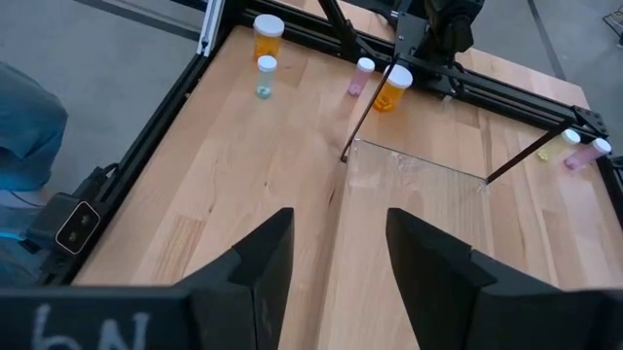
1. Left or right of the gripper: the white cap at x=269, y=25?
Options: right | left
left
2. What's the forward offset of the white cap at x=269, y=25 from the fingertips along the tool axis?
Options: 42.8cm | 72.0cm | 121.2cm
42.8cm
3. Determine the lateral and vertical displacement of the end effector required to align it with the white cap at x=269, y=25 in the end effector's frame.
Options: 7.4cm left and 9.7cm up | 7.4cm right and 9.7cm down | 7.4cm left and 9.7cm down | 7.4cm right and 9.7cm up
7.4cm left and 9.7cm up
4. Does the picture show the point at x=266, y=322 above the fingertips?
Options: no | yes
no
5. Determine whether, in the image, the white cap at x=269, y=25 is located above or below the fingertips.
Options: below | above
above
